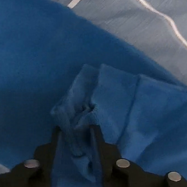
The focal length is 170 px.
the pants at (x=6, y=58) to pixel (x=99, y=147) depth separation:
53 mm
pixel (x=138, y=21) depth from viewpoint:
218 mm
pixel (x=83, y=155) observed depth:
127 mm
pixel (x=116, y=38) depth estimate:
189 mm
